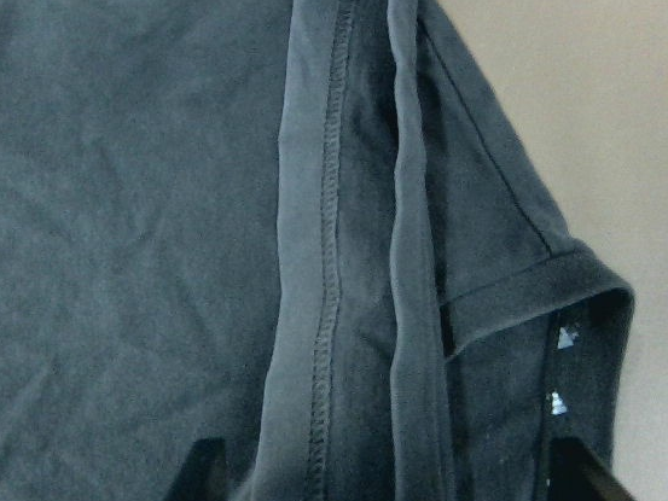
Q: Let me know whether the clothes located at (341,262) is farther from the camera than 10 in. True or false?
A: false
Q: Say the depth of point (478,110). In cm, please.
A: 18.7 cm
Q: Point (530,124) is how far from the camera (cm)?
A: 19.7 cm
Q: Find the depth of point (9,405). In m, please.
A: 0.158 m
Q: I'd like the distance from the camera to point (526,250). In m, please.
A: 0.172 m
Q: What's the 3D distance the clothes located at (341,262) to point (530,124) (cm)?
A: 8.8 cm
